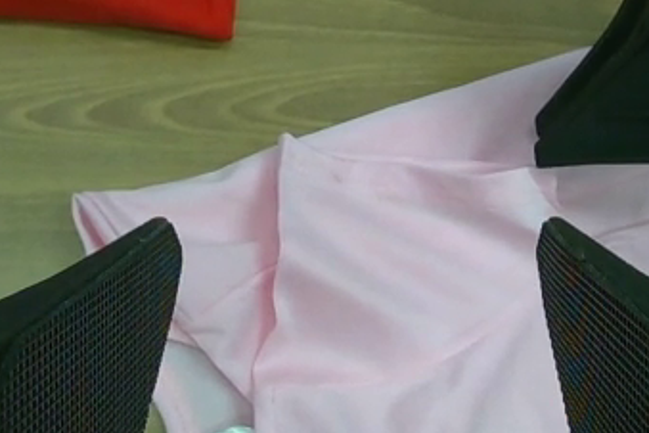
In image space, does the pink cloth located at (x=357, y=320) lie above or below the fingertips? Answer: Below.
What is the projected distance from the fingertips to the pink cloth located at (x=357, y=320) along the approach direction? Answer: 3.1 in.
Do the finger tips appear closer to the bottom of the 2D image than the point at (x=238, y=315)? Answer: No.
